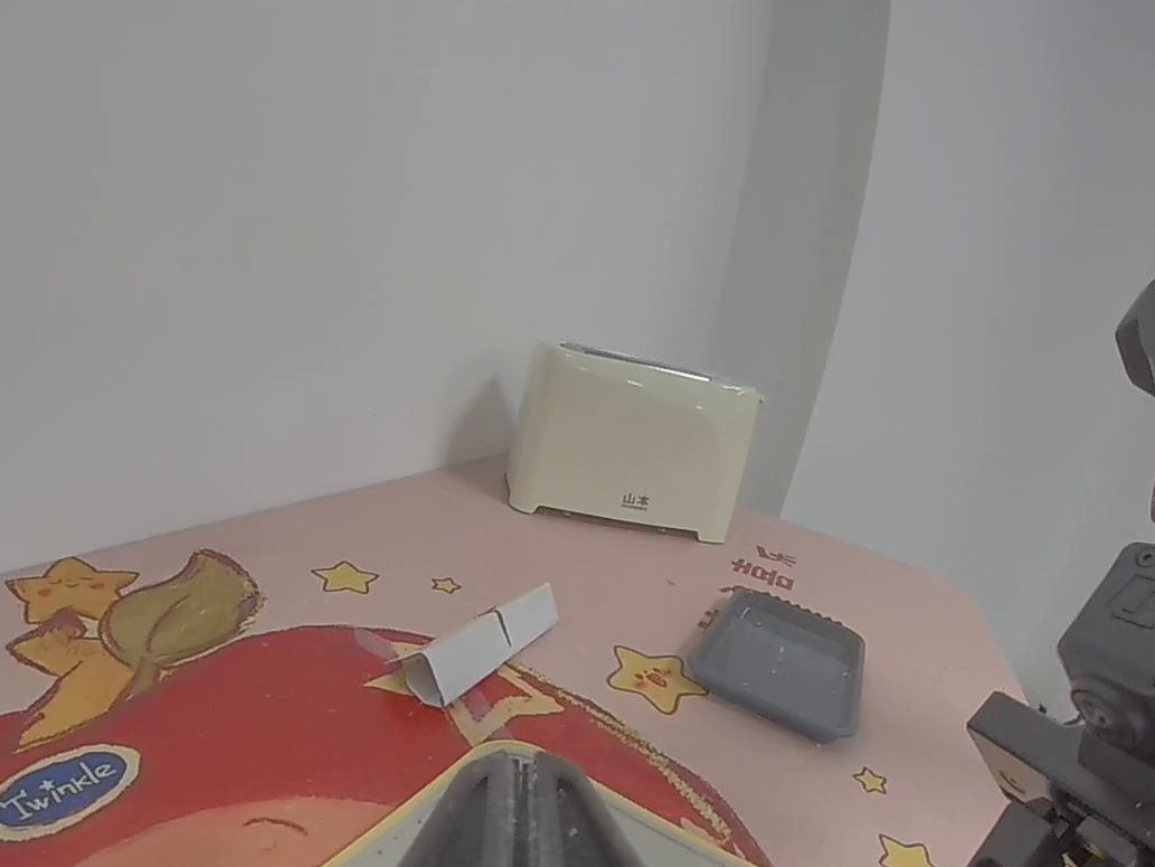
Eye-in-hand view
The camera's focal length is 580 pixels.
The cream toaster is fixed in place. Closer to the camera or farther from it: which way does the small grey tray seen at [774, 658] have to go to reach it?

farther

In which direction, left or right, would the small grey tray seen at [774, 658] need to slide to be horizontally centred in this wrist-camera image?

left

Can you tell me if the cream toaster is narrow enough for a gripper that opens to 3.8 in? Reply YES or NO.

NO

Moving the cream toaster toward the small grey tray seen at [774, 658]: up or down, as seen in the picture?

down

